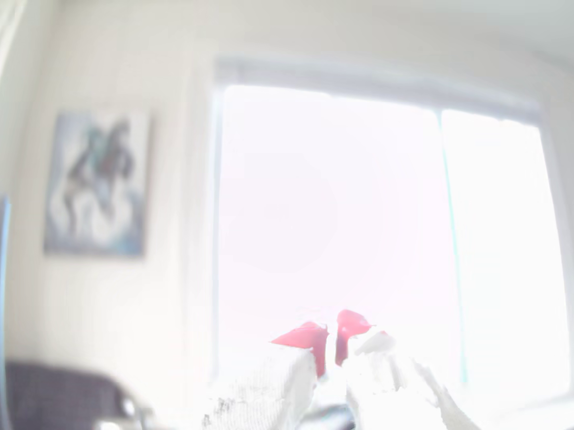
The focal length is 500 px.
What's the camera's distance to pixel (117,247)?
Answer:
I'd say 1086 mm.
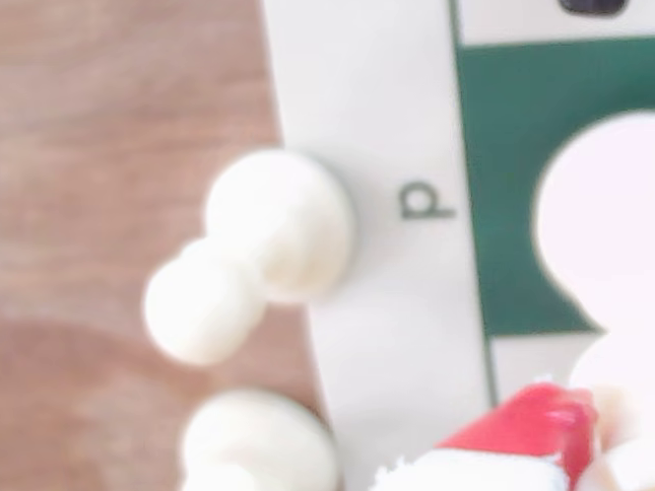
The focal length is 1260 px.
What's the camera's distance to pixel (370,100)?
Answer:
I'd say 145 mm.
